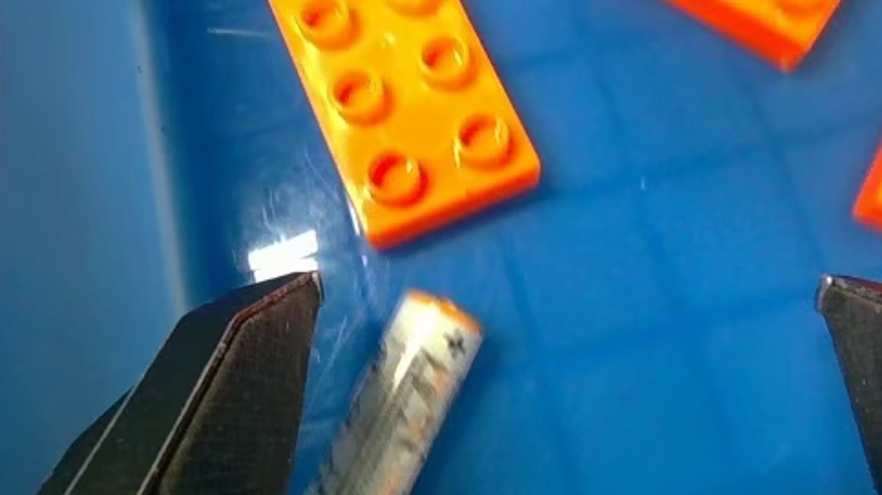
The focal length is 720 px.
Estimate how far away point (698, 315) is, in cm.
11.5
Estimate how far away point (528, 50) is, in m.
0.13
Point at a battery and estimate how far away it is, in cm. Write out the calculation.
Pixel: (358, 492)
Endpoints: (334, 438), (415, 477)
Size in pixels = √((415 - 334)² + (477 - 438)²) = 90 px
Actual size ≈ 1.3 cm
Distance = focal length × actual size / size in pixels = 720 × 1.3 / 90 = 10.4 cm
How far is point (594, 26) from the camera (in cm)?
13.0
